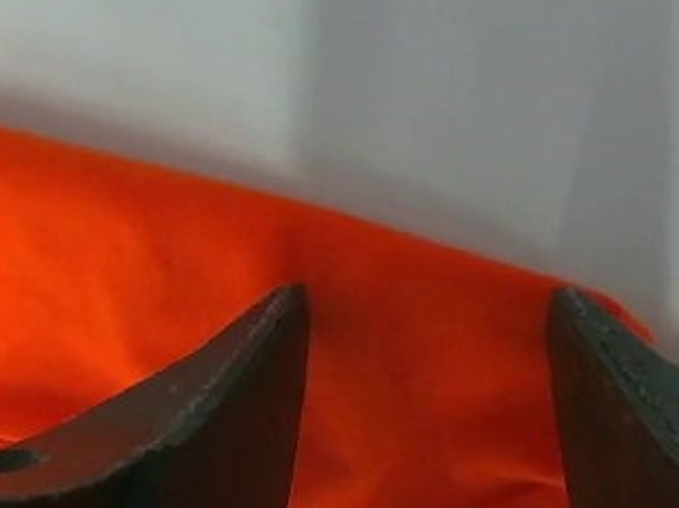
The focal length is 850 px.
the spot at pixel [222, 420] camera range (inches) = 4
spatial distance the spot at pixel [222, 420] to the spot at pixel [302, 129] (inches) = 3
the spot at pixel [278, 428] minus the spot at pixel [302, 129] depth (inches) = -1
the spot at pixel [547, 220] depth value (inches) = 6
